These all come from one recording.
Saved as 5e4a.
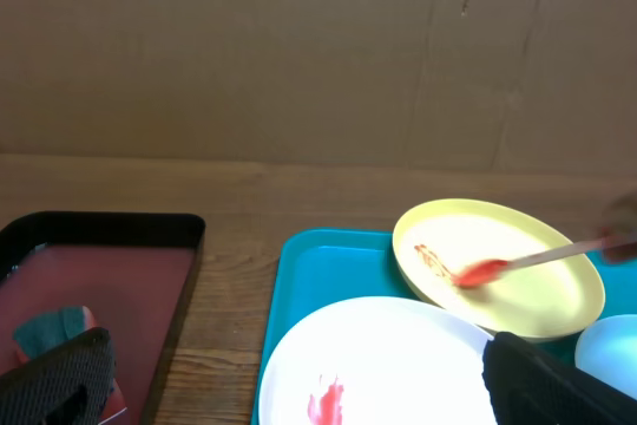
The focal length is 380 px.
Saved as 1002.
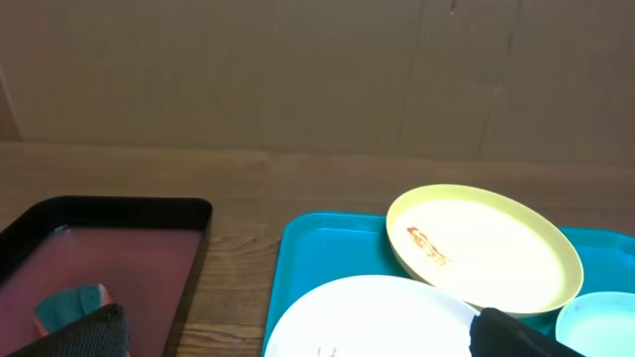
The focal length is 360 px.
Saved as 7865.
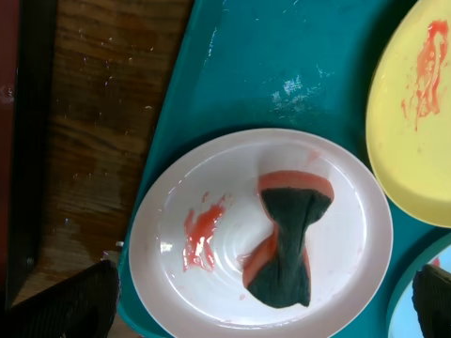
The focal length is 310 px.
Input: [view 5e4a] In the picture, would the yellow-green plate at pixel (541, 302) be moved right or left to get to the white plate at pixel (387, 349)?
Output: left
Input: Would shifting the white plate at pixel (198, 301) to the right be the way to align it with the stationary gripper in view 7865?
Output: yes
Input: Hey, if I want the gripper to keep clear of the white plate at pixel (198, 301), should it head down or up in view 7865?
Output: up
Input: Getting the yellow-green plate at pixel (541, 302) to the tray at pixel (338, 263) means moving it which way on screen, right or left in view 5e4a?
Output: left
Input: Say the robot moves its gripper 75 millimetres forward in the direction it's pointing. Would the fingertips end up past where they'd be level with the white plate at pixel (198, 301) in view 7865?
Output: no
